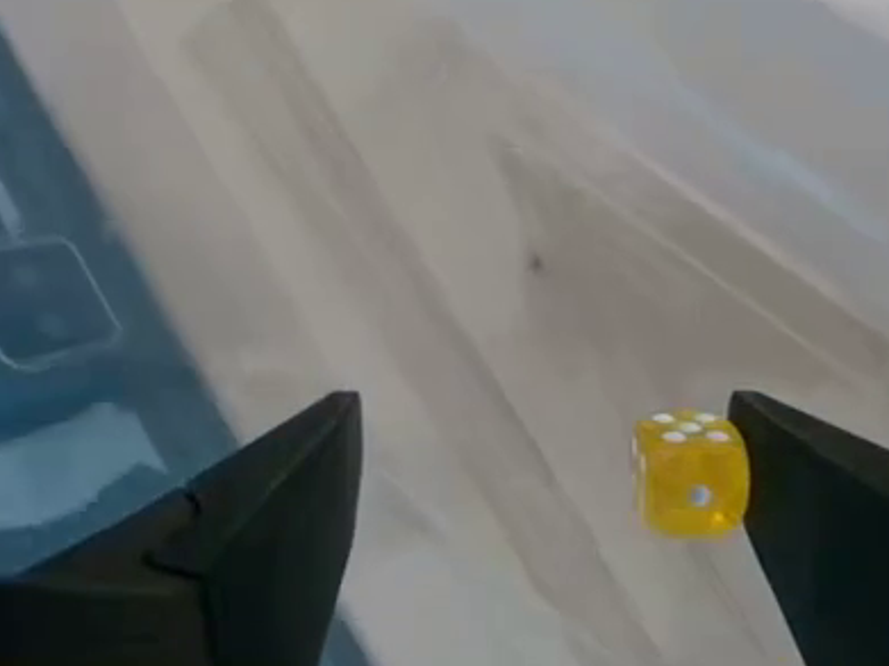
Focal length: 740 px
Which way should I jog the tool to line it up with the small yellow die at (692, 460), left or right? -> Right, judging by the image.
